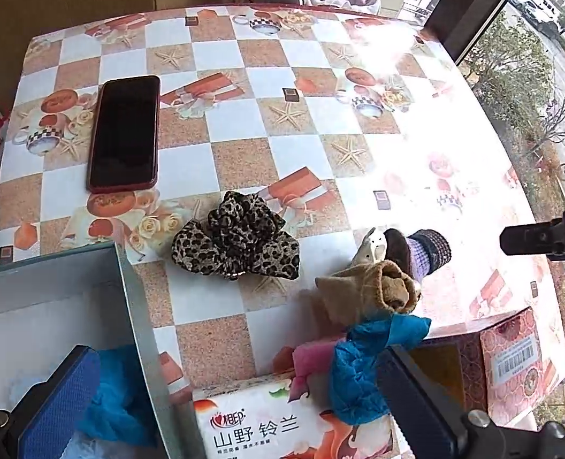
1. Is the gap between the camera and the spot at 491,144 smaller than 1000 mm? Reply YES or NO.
YES
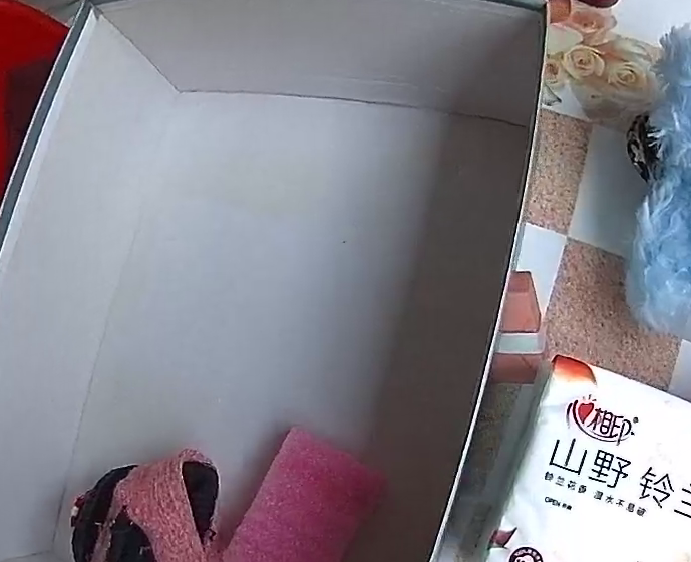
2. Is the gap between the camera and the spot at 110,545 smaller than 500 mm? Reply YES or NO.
YES
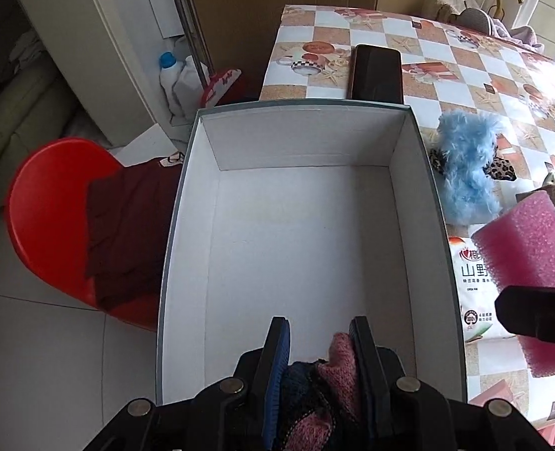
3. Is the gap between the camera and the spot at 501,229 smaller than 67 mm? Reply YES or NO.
NO
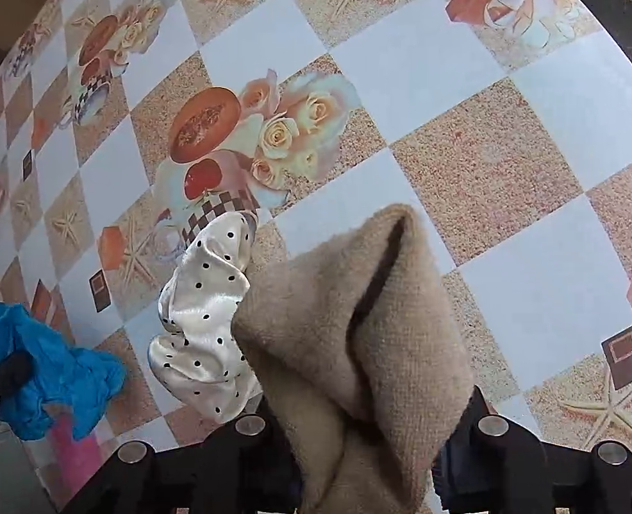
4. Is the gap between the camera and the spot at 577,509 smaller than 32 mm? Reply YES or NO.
NO
